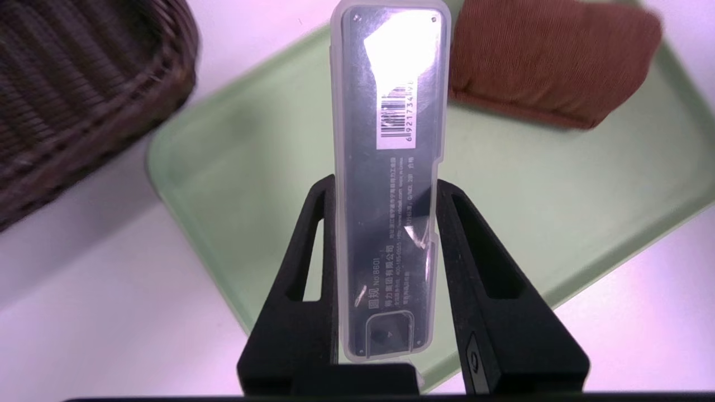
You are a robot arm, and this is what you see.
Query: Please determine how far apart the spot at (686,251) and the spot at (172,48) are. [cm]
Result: 38
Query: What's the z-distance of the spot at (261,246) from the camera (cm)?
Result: 27
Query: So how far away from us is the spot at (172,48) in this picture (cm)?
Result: 17
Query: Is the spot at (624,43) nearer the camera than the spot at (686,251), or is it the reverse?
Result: spot at (624,43)
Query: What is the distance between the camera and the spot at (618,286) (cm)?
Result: 27
